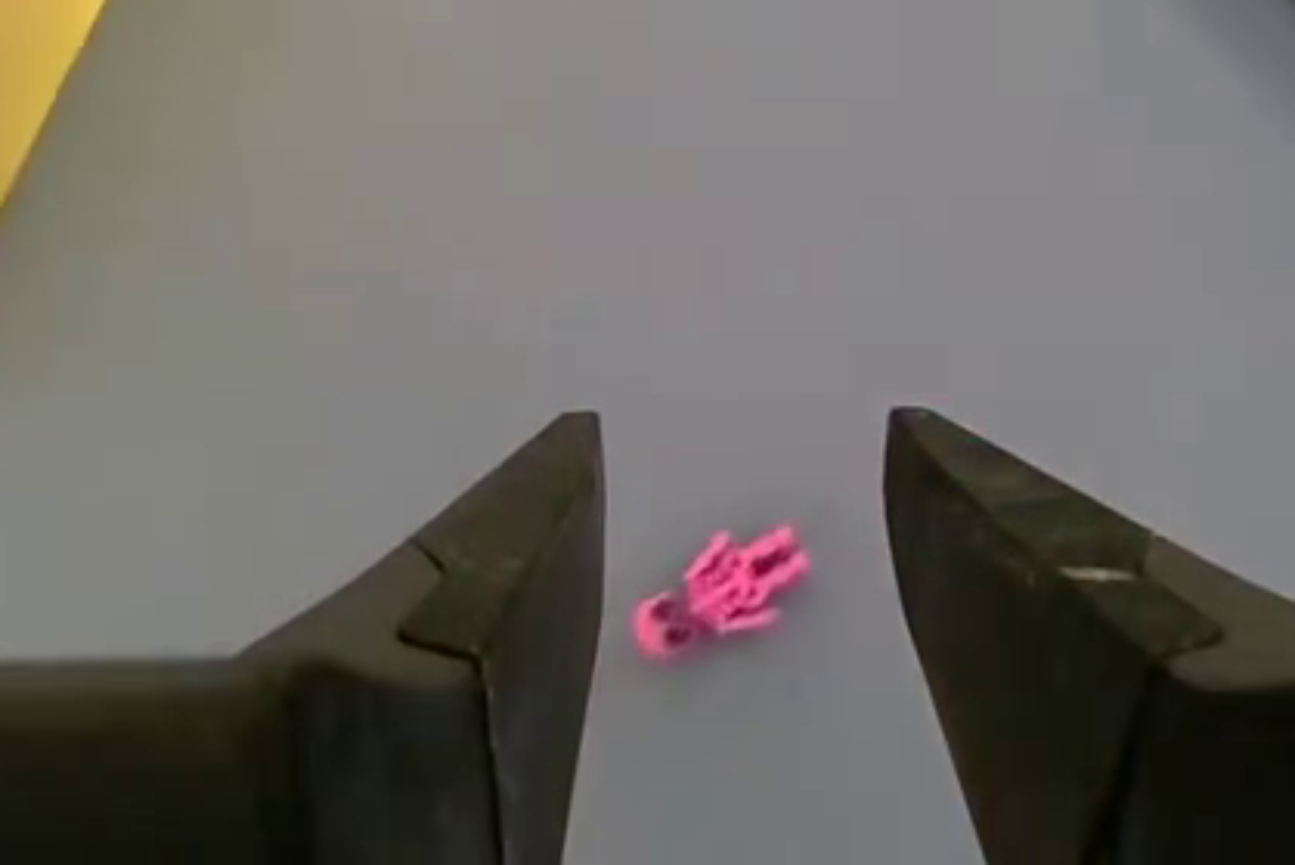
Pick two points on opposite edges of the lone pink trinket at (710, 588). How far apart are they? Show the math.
True span ≈ 3.5 cm
Edges: (632, 613), (810, 558)
Apparent span = √((810 - 632)² + (613 - 558)²) = 186 px
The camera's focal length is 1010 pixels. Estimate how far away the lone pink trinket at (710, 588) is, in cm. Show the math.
Distance = focal length × true span / apparent span = 1010 × 3.5 / 186 = 19.0 cm
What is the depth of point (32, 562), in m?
0.20
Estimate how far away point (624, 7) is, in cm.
23.6
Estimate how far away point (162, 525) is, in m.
0.20
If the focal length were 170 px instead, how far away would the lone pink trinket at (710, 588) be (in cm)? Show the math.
Distance = focal length × true span / apparent span = 170 × 3.5 / 186 = 3.2 cm
